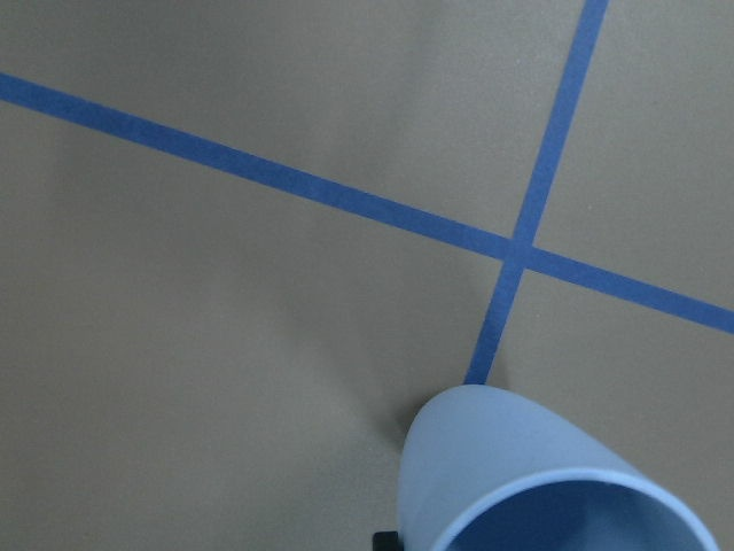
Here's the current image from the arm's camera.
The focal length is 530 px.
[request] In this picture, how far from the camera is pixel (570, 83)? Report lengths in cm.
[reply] Close to 22.7 centimetres.
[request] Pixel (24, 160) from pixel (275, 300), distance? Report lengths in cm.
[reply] Looks like 11.2 centimetres.
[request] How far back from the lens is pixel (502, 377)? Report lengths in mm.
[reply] That's 239 millimetres.
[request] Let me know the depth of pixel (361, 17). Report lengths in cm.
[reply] Pixel (361, 17) sits about 21.5 centimetres away.
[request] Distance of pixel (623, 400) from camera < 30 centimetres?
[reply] Yes
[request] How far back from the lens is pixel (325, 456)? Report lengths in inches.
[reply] Estimated at 9.2 inches.
